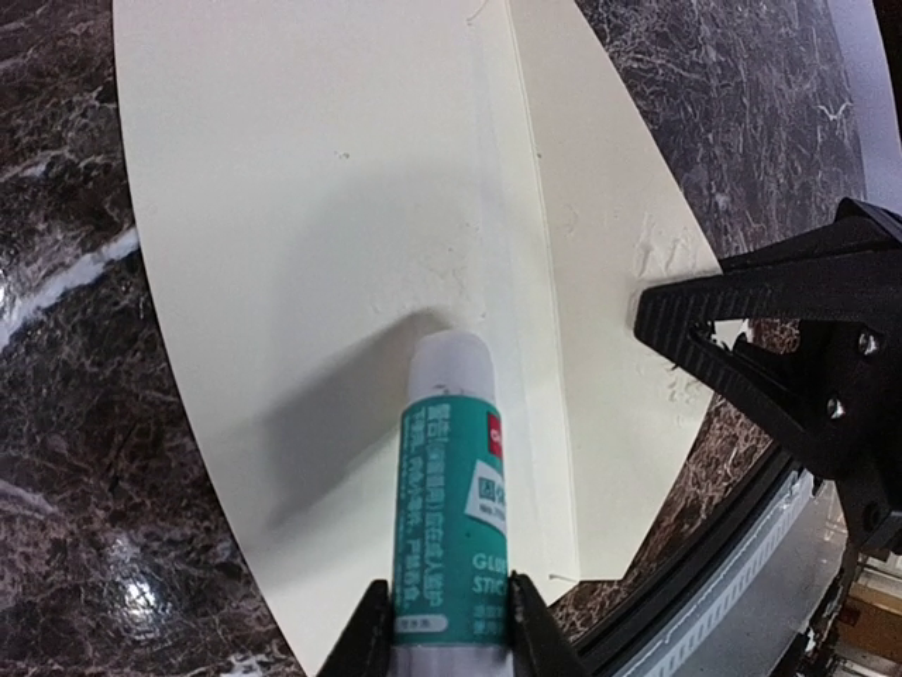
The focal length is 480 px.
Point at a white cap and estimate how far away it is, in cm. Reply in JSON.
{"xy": [453, 360], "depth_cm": 10.6}
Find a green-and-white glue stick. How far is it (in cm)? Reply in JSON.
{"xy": [448, 588], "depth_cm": 7.6}
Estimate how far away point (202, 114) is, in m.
0.092
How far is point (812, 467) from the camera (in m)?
0.108
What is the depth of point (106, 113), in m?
0.081
